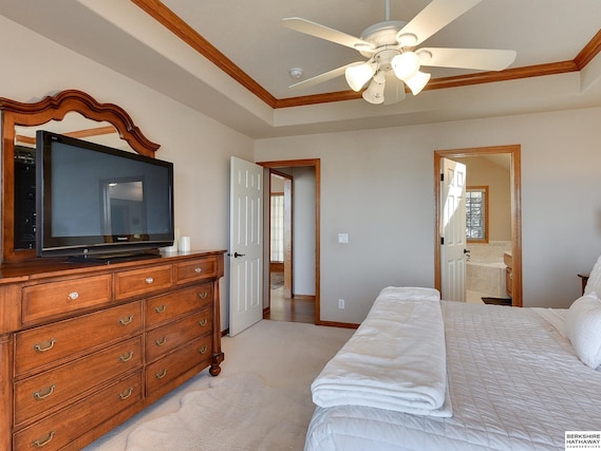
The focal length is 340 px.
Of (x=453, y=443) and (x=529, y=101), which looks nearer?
(x=453, y=443)

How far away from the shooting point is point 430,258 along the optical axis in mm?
3886

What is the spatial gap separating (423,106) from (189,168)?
2.46 m

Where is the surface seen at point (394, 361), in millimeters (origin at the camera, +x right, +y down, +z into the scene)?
(367, 532, 1309)

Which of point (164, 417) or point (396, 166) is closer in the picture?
point (164, 417)

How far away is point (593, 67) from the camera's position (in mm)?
2796

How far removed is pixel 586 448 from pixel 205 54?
10.2 ft

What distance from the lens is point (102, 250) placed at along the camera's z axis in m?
2.15

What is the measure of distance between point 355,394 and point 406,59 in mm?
1559

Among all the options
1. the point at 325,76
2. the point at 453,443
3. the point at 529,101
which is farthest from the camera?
the point at 529,101

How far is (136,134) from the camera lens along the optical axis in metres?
2.69

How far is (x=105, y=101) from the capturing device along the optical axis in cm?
251

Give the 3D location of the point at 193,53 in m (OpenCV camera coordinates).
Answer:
(-0.83, -1.34, 2.63)

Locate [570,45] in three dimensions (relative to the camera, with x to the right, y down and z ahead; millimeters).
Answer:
(2198, -1459, 2712)

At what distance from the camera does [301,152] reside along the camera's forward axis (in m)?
4.41

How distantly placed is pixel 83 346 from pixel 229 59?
2.43 m

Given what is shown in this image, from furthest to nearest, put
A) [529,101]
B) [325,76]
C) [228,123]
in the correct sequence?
1. [228,123]
2. [529,101]
3. [325,76]

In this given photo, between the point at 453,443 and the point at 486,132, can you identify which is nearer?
the point at 453,443

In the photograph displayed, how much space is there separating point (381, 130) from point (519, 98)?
4.64 feet

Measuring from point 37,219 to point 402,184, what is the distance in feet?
11.4

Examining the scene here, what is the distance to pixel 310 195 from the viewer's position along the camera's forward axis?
5819 mm

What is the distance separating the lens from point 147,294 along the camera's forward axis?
7.14 ft

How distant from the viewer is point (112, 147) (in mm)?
2413
